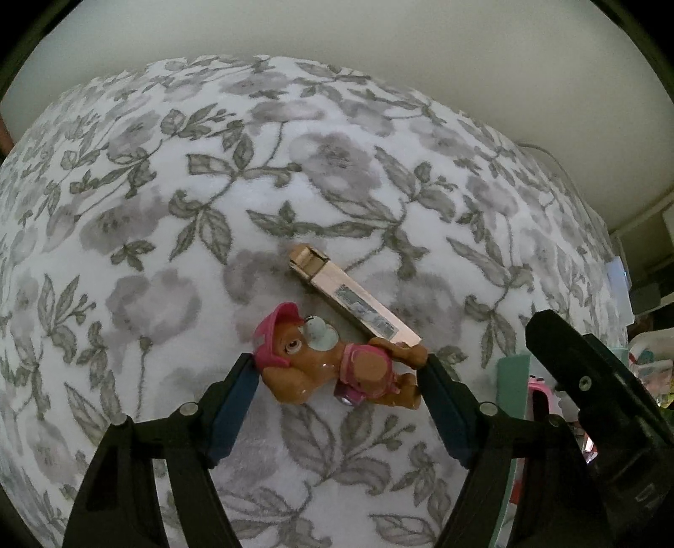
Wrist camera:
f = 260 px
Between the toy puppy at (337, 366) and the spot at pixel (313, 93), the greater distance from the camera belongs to the spot at pixel (313, 93).
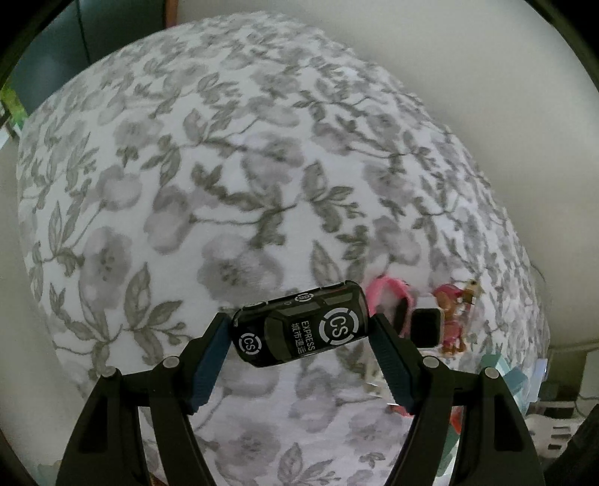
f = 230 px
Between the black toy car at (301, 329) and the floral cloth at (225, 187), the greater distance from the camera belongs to the floral cloth.
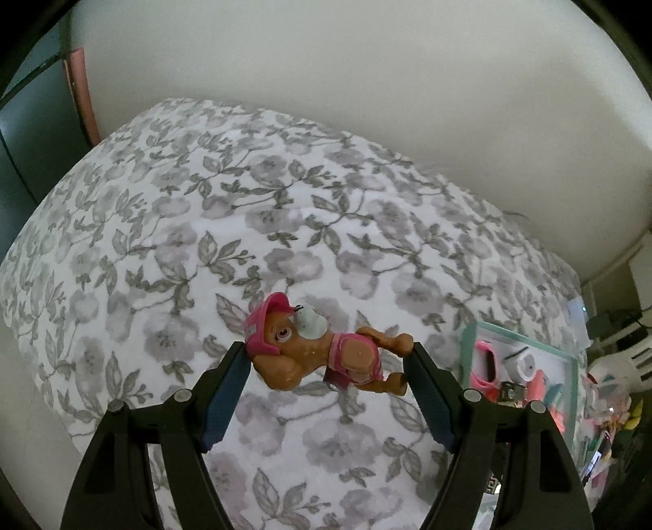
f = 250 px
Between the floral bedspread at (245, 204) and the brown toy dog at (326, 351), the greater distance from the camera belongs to the floral bedspread.
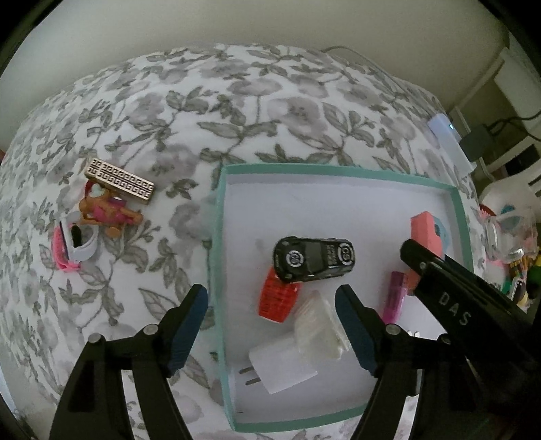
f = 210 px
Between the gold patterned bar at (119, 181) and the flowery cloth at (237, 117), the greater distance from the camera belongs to the flowery cloth.
